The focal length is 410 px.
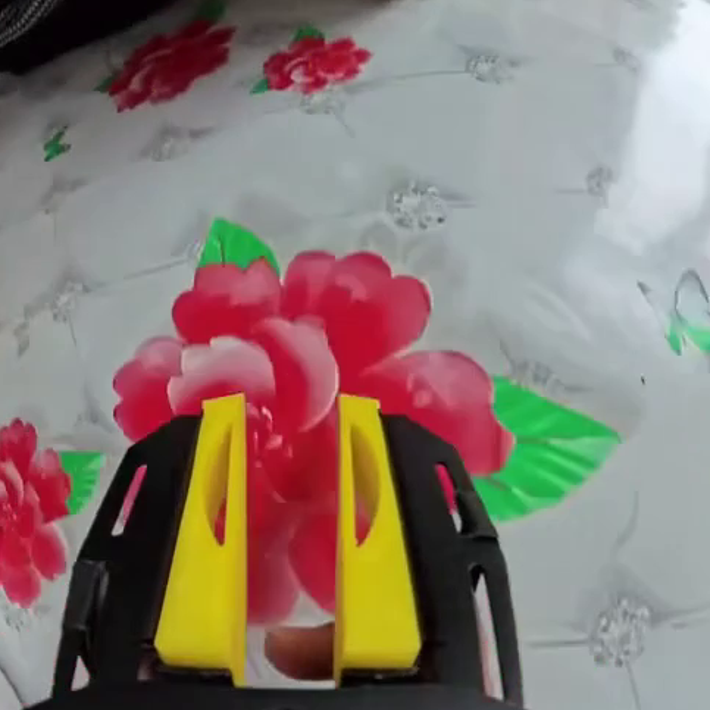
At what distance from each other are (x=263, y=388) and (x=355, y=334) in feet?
0.163

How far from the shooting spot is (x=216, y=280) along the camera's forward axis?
214mm

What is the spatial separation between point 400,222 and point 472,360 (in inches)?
3.11

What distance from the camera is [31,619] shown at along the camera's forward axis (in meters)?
0.165

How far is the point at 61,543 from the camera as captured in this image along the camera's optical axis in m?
0.180

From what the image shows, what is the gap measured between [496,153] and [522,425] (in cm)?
14.6

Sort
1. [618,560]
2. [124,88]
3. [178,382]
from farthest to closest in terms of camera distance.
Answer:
[124,88] → [178,382] → [618,560]

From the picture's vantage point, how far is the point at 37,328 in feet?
0.751

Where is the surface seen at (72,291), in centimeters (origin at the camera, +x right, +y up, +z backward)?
(-18.5, 4.8, -23.2)

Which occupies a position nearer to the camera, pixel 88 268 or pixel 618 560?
pixel 618 560

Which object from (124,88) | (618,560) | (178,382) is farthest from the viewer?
(124,88)

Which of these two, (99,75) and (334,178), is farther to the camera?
(99,75)

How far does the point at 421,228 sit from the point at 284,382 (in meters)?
0.102

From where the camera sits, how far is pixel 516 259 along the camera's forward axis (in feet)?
0.635

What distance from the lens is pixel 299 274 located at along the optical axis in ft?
0.679

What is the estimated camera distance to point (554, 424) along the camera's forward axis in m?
0.167

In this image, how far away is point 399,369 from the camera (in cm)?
18.4

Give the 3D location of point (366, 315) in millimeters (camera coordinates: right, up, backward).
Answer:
(6, 19, -195)

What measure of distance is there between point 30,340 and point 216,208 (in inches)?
6.33

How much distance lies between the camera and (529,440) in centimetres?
16.6

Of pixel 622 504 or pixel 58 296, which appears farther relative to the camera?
pixel 58 296

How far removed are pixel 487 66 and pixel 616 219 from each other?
0.132 m

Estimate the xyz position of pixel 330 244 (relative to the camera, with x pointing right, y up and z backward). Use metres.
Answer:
(-0.012, 0.057, -0.210)
